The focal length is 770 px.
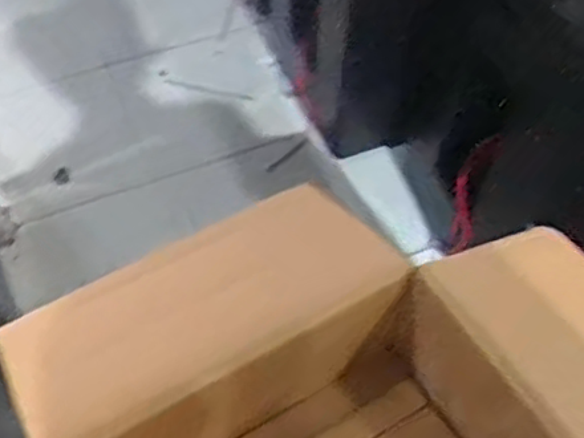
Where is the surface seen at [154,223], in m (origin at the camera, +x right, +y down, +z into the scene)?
(-0.284, 0.009, 1.581)

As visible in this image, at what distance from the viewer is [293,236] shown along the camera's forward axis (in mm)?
853

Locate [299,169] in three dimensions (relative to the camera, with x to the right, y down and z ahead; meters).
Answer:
(0.017, -0.117, 1.802)

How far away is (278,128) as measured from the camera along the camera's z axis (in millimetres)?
1834

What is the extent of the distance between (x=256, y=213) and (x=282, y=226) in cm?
3.2

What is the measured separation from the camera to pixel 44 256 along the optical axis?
1614 millimetres

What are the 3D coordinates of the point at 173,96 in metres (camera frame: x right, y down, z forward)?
(-0.289, -0.298, 1.855)

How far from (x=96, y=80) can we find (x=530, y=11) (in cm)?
98.3

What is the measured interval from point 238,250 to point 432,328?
0.745 feet

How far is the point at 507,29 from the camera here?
1.413m

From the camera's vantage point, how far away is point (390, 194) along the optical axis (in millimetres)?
1645

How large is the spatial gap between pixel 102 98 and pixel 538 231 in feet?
4.145

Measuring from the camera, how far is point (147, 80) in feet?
6.089

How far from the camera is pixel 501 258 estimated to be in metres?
0.783

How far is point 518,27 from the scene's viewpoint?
1.390 meters

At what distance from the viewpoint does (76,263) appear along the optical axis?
5.327 ft
